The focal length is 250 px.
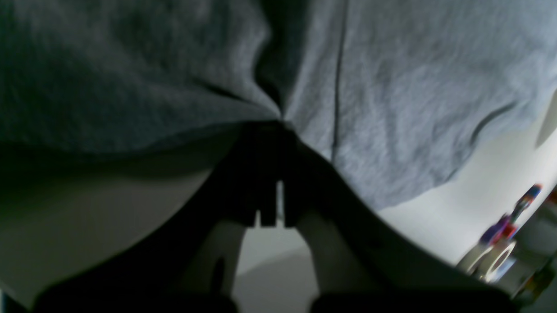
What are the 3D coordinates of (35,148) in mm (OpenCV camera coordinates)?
(-72, -2, 72)

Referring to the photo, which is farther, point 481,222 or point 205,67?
point 481,222

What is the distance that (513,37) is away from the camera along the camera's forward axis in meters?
0.147

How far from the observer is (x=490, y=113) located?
0.582ft

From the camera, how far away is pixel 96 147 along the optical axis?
0.076 m

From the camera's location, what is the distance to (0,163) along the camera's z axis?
0.070 m

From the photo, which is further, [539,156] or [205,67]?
[539,156]

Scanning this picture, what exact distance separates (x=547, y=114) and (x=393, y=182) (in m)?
0.210

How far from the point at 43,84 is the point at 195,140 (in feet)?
0.140

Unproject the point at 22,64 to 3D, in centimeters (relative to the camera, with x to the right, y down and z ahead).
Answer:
(-6.4, -2.3, 6.0)

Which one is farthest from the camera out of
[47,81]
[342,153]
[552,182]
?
[552,182]

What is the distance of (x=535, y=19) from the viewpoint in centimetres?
14.9

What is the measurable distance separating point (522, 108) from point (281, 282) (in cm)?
24.2

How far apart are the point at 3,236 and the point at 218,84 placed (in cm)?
8.9

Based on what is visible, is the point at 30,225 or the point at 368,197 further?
the point at 368,197

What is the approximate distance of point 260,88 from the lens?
93 mm

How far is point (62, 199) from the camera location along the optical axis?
0.083 meters

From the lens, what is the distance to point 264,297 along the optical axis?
0.627ft

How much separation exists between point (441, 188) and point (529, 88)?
0.099 m

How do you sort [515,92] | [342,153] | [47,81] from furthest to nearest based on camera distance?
[515,92]
[342,153]
[47,81]

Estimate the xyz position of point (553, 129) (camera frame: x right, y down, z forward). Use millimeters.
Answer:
(315, -30, 279)

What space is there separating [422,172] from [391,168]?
0.037 metres

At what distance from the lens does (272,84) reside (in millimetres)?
95
